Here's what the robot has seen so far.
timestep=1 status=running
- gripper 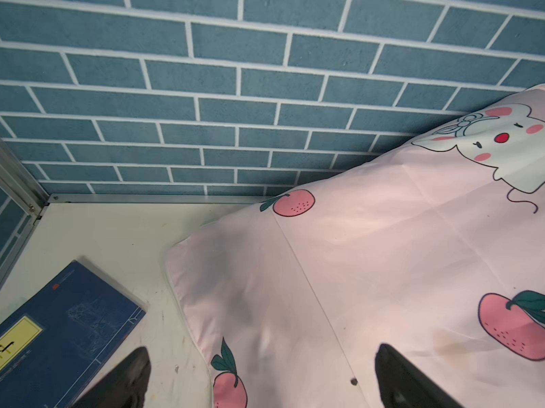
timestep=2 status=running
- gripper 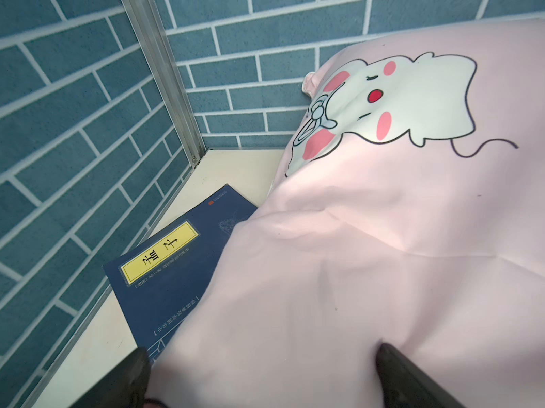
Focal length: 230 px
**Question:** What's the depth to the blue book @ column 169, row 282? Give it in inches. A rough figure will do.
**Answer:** Estimated at 10 inches.

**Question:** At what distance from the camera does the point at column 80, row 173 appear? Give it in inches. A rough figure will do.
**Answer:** I'd estimate 11 inches.

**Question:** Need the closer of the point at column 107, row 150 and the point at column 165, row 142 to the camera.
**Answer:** The point at column 107, row 150 is closer to the camera.

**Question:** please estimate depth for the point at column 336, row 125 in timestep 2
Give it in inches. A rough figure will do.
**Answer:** Depth: 7 inches.

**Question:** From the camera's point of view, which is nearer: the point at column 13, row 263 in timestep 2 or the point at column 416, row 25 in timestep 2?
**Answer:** The point at column 13, row 263 in timestep 2, I think.

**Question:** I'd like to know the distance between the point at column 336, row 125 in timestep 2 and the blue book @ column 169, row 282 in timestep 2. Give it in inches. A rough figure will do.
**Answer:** Around 9 inches, point to point.

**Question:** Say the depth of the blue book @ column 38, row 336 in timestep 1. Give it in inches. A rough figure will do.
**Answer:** 10 inches from the camera.

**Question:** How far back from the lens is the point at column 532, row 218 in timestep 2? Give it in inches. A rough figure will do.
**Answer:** About 4 inches from the camera.

